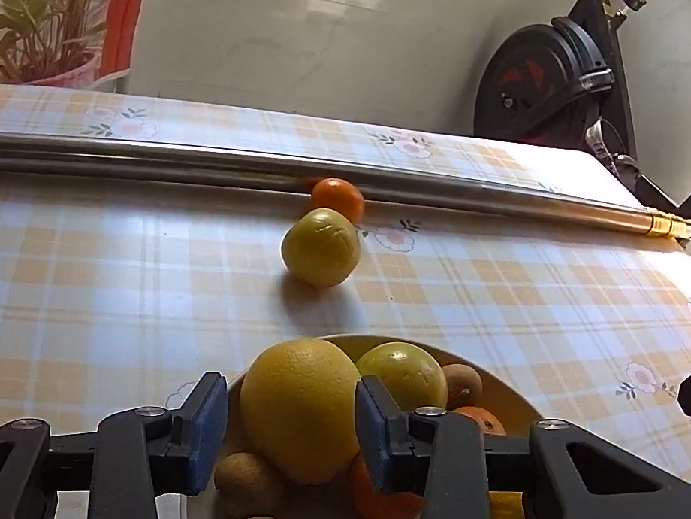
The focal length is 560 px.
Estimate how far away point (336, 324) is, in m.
0.329
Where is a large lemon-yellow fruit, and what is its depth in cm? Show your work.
Pixel: (300, 388)
Endpoints: (297, 483), (299, 339)
Size in the image = sqrt((299 - 297)^2 + (483 - 339)^2) = 144 px
Physical size: about 6.0 cm
Depth = focal length * physical size / size in the image = 560 * 6.0 / 144 = 23.3 cm
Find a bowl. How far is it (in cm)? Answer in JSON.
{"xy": [321, 514], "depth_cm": 22.6}
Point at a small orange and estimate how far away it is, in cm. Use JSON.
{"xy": [375, 507], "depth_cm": 21.4}
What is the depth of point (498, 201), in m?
0.459
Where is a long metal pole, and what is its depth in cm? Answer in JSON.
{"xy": [291, 171], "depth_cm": 40.5}
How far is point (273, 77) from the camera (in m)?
1.511
